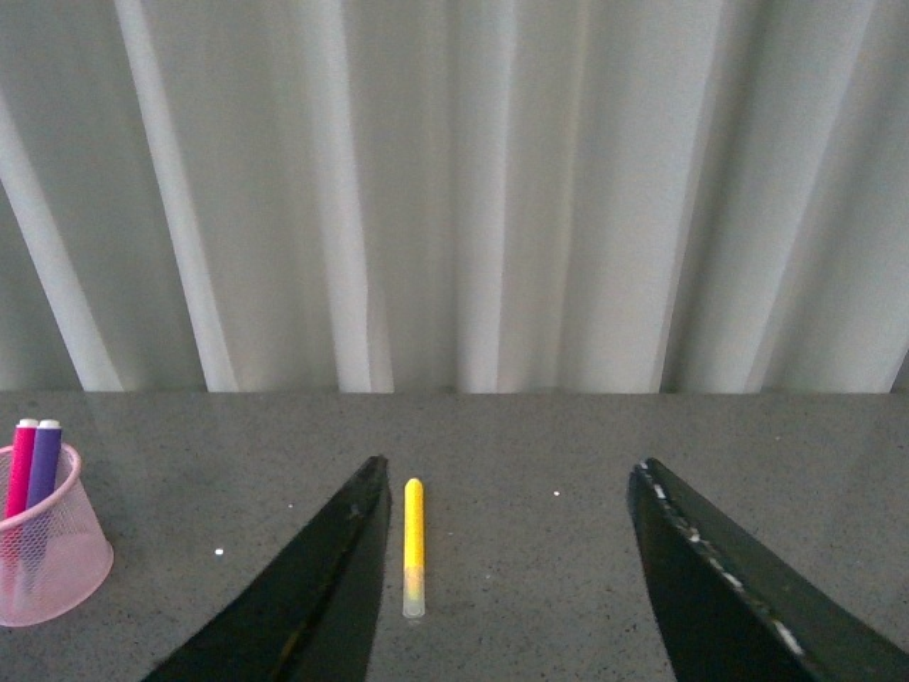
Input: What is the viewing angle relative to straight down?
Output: Approx. 63°
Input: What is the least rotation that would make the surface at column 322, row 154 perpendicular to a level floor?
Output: Approx. 0°
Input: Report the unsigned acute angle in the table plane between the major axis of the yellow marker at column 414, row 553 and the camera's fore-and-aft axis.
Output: Approx. 4°
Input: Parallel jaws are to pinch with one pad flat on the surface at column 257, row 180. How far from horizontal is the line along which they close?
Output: Approx. 3°
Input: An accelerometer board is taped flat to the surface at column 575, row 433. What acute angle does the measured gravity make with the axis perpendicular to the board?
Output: Approx. 0°
